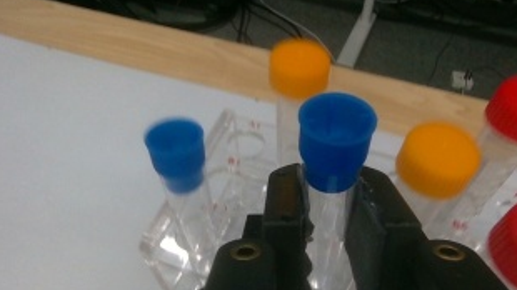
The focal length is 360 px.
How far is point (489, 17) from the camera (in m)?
1.688
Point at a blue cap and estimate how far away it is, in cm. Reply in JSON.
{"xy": [337, 117], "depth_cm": 6.8}
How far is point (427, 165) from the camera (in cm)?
9.8
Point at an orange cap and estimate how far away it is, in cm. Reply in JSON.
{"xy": [439, 157], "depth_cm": 9.8}
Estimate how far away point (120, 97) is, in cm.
28.7
